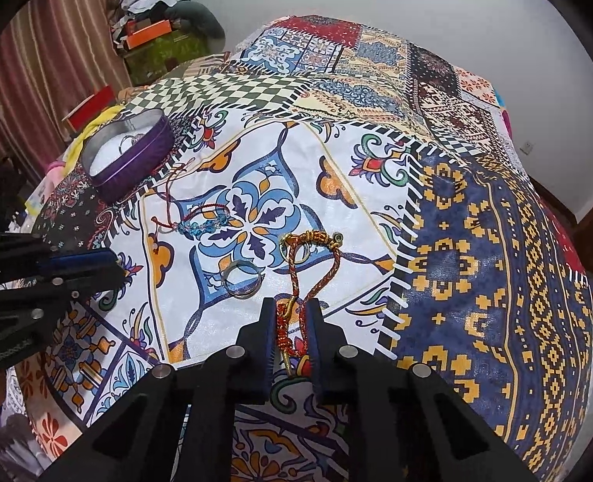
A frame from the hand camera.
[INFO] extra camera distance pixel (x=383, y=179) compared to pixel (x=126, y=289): 3 centimetres
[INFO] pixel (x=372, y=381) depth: 6 centimetres
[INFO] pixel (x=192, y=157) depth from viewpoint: 18 centimetres
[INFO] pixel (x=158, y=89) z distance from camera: 26 centimetres
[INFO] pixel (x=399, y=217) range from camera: 15 centimetres
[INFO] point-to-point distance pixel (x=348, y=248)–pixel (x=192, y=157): 15 centimetres
